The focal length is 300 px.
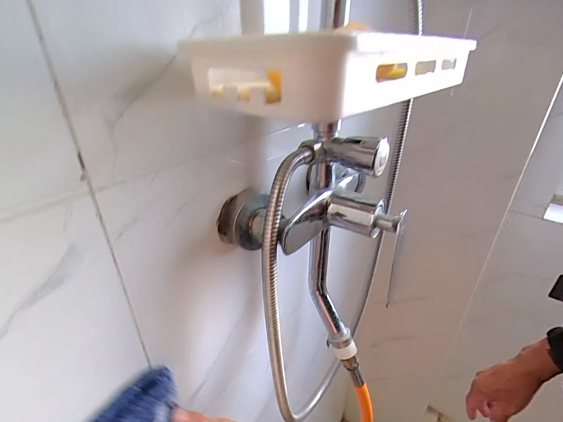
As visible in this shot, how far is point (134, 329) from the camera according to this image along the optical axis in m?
0.240

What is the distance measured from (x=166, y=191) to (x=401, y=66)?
181 millimetres

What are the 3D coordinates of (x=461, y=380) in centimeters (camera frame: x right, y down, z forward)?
(60.0, 56.6, 100.2)

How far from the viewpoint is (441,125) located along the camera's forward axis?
0.541 m

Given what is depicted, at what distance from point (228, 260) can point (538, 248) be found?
0.828 metres

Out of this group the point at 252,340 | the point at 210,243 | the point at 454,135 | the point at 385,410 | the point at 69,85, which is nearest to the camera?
the point at 69,85

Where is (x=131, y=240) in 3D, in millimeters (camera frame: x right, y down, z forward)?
(-106, 21, 212)

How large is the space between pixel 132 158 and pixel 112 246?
0.061 meters

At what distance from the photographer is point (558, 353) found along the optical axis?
1.429 feet

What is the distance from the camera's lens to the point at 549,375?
44.7cm

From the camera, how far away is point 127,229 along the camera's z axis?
207 millimetres

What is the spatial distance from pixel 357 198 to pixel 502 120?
1.468 feet

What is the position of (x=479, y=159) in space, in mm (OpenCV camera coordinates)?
(406, -106, 618)

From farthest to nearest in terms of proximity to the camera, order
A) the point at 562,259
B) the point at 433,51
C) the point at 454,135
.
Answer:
1. the point at 562,259
2. the point at 454,135
3. the point at 433,51

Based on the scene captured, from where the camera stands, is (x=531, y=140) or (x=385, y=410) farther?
(x=385, y=410)

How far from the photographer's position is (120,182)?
19.3 centimetres

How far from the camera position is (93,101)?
16.9 centimetres

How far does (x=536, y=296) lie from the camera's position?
0.801m

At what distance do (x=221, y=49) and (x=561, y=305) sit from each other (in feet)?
3.432

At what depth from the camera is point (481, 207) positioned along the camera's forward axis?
693 mm

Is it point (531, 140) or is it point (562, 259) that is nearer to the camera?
point (531, 140)

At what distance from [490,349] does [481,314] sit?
15.6cm

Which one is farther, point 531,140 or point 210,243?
point 531,140
